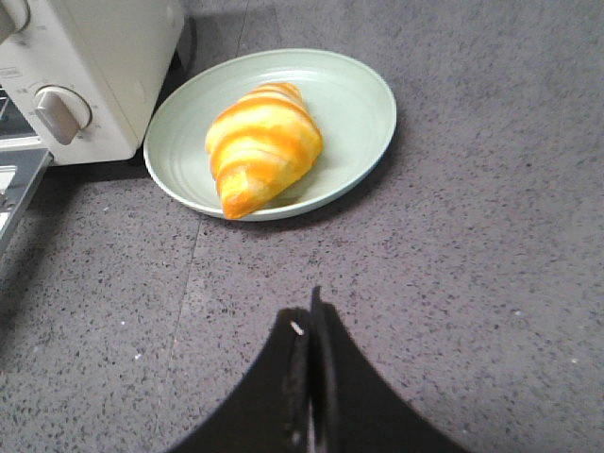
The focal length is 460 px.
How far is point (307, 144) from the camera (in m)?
0.313
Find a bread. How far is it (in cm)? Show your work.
Position in the image: (265, 141)
Opposite edges: (214, 178), (307, 112)
Size in pixels = √((307 - 214)² + (178 - 112)²) = 114 px
Real size ≈ 7.8 cm
Depth = focal length · real size / size in pixels = 460 · 7.8 / 114 = 31.5 cm
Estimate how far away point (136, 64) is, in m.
0.357
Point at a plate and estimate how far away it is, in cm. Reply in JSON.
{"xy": [349, 99], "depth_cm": 38.8}
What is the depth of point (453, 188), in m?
0.324
